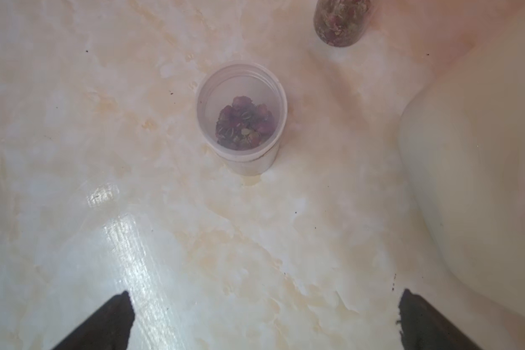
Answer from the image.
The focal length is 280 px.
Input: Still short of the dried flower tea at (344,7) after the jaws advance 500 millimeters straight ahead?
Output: no
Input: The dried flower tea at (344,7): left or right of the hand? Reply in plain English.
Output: The dried flower tea at (344,7)? right.
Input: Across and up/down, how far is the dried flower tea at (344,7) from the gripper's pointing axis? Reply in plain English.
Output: It's 69 millimeters right and 83 millimeters up.
